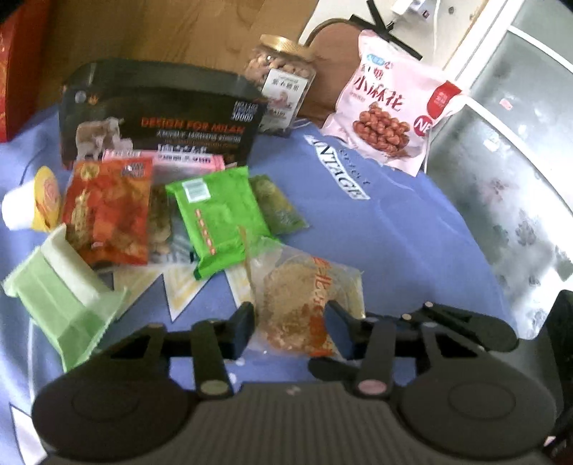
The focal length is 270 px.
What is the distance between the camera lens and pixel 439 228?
1.304 ft

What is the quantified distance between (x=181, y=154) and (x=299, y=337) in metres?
0.194

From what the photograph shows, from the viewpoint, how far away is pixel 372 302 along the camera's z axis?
9.19 inches

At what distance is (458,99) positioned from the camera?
15.24 inches

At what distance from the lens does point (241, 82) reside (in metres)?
0.287

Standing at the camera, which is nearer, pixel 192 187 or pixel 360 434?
pixel 360 434

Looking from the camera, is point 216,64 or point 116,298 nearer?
point 116,298

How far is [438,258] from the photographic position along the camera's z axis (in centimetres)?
32.6

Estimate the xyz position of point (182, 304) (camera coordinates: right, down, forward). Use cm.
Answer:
(-7.1, 3.8, 15.8)

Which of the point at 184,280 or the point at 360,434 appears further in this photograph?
the point at 184,280

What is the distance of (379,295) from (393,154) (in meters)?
0.345

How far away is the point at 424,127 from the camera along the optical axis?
1.371 ft

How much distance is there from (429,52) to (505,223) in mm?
446

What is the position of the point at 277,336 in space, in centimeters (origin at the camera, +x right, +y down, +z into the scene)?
(-0.9, 4.9, 13.9)

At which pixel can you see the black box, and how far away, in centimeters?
[160, 118], 19.5 centimeters

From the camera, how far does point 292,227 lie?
23.8 cm

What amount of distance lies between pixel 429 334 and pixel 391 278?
0.192 m

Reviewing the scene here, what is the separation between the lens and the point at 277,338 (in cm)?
13.9

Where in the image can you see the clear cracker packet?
(304,297)
